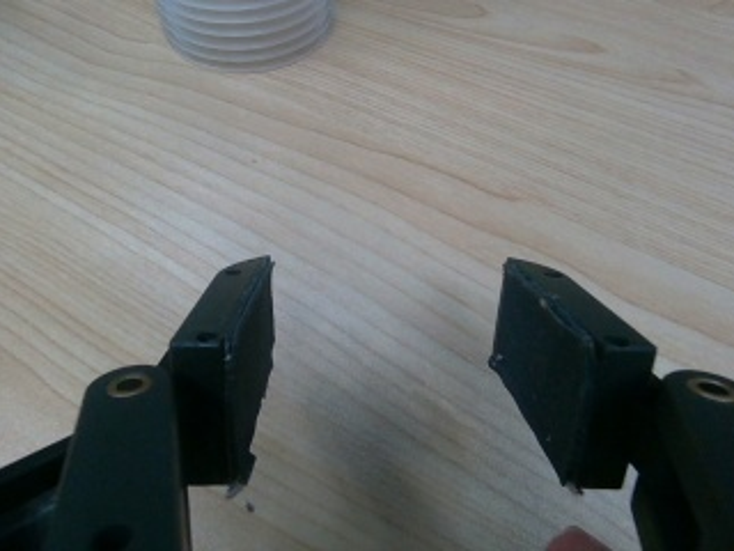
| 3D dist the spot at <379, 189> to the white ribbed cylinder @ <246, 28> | 0.079m |
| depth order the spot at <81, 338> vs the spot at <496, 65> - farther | The spot at <496, 65> |
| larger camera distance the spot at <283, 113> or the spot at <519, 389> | The spot at <283, 113> |
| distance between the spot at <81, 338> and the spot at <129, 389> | 0.073m |
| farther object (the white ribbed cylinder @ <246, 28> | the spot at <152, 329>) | The white ribbed cylinder @ <246, 28> |
